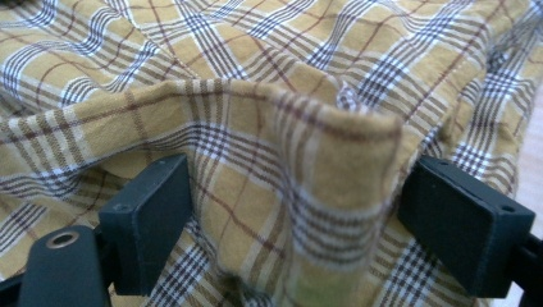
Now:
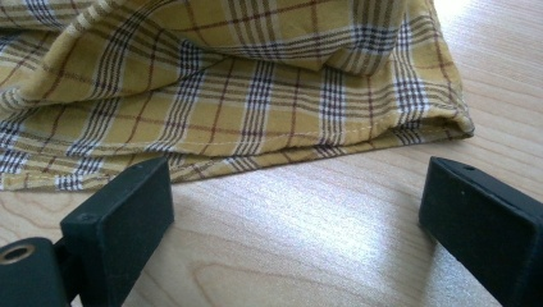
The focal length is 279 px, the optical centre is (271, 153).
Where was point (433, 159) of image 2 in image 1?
on the gripper
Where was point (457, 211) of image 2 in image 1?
on the gripper
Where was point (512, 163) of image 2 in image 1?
out of view
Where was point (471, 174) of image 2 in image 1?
on the gripper
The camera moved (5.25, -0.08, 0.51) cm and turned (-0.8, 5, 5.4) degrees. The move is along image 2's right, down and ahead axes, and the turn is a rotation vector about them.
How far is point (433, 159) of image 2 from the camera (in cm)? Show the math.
Match in image 1: it moves with the camera, so can't triangulate
Depth ≈ 8.2 cm
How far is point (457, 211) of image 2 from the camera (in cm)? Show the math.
Match in image 1: it moves with the camera, so can't triangulate
Depth ≈ 7.3 cm
